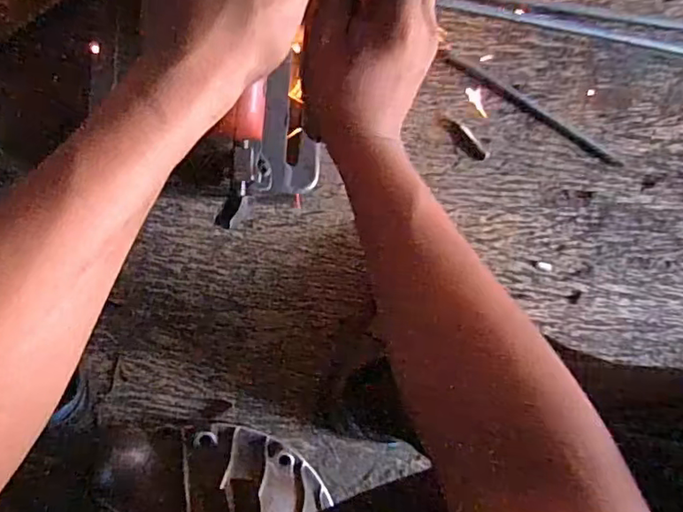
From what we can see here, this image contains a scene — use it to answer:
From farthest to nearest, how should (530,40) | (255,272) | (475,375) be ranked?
(530,40), (255,272), (475,375)

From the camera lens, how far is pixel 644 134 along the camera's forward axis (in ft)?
2.635

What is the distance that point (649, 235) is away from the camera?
80.3cm

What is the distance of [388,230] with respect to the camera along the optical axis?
35.0 cm

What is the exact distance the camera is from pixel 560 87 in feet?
2.548

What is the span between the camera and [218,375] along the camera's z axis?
669 millimetres

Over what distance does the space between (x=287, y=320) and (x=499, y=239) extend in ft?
0.954

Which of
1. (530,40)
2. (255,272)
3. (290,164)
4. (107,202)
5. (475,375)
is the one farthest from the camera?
(530,40)

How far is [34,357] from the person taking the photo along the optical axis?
202 mm

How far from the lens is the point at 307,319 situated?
701 mm

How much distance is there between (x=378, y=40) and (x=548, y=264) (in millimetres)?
521

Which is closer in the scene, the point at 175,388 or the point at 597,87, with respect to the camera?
the point at 175,388

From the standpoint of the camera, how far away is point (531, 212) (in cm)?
76.4

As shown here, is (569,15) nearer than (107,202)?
No

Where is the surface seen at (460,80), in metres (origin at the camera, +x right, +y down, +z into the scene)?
(0.143, -0.219, 0.740)

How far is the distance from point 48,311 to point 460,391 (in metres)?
0.220

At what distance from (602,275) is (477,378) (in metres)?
0.540

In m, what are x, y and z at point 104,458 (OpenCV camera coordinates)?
(-0.271, 0.232, 0.608)

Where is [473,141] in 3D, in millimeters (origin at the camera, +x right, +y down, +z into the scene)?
(161, -142, 747)

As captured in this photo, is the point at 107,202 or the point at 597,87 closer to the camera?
the point at 107,202

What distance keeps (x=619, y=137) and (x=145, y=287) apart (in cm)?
63.7

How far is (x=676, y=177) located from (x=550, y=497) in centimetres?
66.6

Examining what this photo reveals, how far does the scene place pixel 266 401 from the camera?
685 millimetres
